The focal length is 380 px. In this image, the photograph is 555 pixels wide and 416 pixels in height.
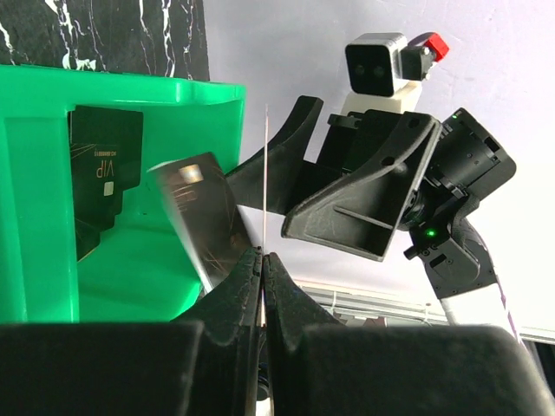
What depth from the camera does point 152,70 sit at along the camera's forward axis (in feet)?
0.973

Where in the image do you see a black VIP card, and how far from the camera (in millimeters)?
(106, 170), 226 millimeters

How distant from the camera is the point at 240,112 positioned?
0.270 metres

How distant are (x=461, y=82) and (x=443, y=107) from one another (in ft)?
0.118

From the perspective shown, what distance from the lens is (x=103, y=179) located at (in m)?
0.224

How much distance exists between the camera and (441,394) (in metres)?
0.030

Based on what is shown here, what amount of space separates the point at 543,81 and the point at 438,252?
28.2cm

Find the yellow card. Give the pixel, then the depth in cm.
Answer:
[264, 173], 26.7 cm

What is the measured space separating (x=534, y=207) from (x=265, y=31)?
48.3 cm

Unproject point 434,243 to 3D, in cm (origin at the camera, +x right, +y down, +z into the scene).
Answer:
(14.0, 3.2, 33.6)

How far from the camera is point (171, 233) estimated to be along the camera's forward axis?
0.277 meters

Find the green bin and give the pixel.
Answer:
(28, 173)

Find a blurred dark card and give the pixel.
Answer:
[201,222]

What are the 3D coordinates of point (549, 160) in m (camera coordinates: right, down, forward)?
(0.376, -0.065, 0.524)

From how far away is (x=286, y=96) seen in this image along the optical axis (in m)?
0.497

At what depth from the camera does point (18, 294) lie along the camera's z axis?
0.133 meters

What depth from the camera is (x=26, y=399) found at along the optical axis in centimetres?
2.9

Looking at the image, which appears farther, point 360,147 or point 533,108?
point 533,108

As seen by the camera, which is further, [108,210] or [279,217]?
[279,217]

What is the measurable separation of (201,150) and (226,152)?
0.063ft

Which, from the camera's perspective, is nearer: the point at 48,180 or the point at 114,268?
the point at 48,180
